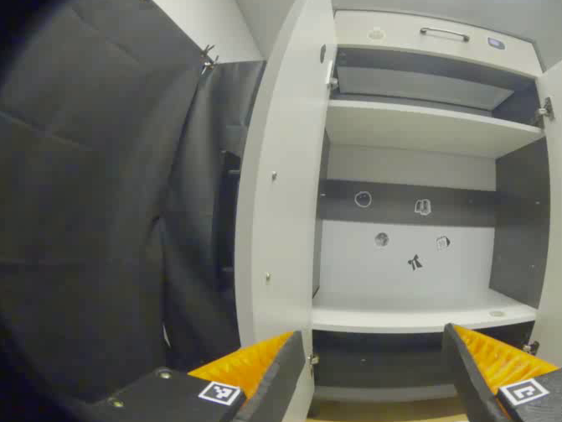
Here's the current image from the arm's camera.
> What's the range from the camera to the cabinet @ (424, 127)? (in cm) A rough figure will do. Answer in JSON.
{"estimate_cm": 52}
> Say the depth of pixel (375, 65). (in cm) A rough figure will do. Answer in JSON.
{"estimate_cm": 57}
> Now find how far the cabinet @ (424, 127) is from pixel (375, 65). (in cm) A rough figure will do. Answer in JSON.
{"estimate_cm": 24}
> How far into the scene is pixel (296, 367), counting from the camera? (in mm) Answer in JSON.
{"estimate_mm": 133}
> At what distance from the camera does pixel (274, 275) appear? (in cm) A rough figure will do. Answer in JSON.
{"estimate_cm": 27}
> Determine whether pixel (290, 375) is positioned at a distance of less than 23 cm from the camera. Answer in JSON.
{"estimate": true}
